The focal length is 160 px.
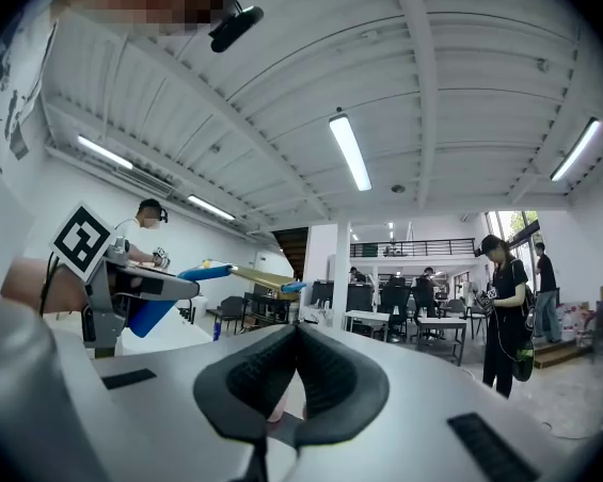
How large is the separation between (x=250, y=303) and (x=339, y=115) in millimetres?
4551

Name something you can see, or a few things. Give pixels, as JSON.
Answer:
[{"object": "squeegee", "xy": [189, 272]}]

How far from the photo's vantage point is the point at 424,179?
2052 millimetres

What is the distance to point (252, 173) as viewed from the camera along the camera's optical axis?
278.2cm

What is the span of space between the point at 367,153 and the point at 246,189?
246.0 cm

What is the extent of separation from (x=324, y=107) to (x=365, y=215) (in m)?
2.39

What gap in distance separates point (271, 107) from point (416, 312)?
154.16 inches

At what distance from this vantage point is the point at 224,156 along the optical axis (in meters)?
2.37

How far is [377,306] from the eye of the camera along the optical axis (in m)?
2.90

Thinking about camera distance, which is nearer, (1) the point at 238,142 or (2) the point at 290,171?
(1) the point at 238,142

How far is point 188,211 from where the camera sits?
3.92 metres

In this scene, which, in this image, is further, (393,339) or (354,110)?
(393,339)

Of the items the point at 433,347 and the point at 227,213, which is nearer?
the point at 433,347

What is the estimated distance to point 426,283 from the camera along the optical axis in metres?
2.46

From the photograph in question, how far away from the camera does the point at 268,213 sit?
4385 mm

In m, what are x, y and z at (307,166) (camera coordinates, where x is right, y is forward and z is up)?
(0.109, 2.519, 1.216)

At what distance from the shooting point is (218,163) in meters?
2.53

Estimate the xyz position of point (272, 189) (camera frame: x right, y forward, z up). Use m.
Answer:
(-0.590, 3.226, 1.071)
